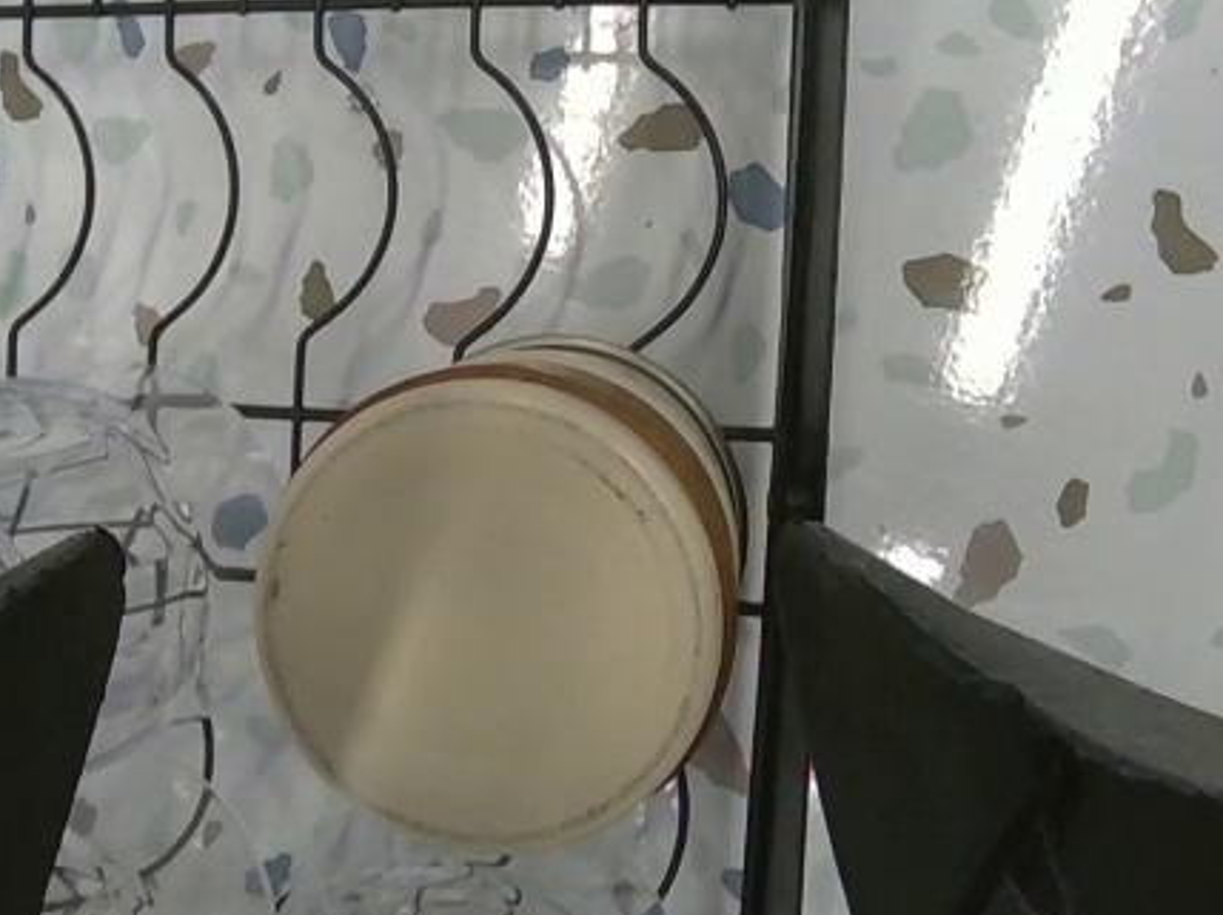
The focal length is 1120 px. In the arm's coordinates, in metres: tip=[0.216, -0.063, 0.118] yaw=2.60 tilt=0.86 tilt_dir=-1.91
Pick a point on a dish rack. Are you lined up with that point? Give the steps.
Dish rack: pixel (289, 72)
Where the gripper would land if lowered straight down: (453, 534)
Offset right in the picture ~ -0.071 m
Offset up in the picture ~ 0.091 m
Picture right, in the arm's axes = (cos(yaw), sin(yaw)) = (cos(2.60), sin(2.60)) = (-0.857, 0.516)
Picture up, in the arm's axes = (-sin(yaw), cos(yaw)) = (-0.516, -0.857)
Move = offset right * picture right + offset up * picture up = -0.071 * (-0.857, 0.516) + 0.091 * (-0.516, -0.857) = (0.014, -0.115) m
Target = tip + move = (0.216, -0.063) + (0.014, -0.115) = (0.230, -0.178) m
Length of the move = sqrt(0.014**2 + (-0.115)**2) = 0.116 m
Lined up (within 0.02 m)? 0.116 >= 0.02, so no
